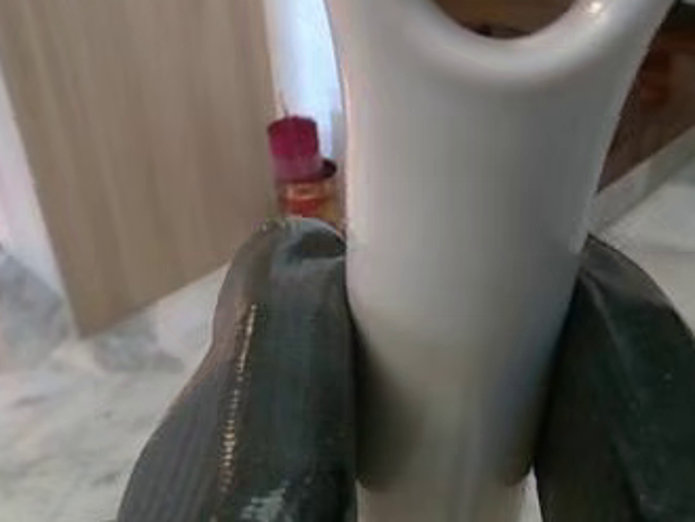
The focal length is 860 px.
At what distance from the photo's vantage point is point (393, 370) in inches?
3.06

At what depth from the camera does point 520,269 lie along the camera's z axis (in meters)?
0.07

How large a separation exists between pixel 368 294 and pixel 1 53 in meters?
1.14

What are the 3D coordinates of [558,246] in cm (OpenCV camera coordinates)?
(1.7, -0.1, 7.0)

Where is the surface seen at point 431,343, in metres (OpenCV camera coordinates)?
(0.007, 0.007, 0.074)

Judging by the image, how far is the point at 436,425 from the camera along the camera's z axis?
80 mm

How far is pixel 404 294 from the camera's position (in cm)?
7.2

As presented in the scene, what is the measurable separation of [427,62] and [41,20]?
1157 millimetres

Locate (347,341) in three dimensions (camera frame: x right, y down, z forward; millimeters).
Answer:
(0, 7, 76)

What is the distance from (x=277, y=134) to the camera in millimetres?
1259

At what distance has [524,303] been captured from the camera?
7.2cm

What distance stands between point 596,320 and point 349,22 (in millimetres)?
35

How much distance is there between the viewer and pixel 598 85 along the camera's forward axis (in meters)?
0.06

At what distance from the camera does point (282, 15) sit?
1320 millimetres

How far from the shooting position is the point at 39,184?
120.0cm
